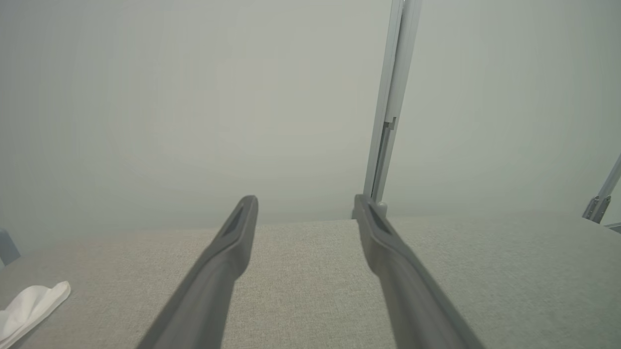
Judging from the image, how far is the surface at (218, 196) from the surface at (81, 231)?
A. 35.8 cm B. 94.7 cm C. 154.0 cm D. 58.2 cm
A
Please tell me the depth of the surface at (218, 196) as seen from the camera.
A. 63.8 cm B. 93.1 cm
A
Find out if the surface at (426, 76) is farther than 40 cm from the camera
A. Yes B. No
A
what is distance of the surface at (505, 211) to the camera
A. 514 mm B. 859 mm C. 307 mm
B
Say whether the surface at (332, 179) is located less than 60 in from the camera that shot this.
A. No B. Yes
B
